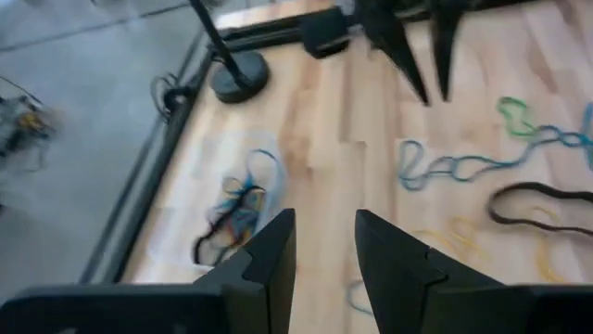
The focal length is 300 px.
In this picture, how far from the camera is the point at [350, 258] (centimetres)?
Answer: Maybe 37.5 cm.
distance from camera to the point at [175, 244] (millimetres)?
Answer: 463 mm or so.
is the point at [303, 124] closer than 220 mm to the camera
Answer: no
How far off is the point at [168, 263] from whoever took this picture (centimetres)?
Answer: 44.9 cm from the camera.
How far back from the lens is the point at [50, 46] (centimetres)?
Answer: Close to 336.3 cm.
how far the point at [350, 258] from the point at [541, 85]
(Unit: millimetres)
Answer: Close to 366 mm.
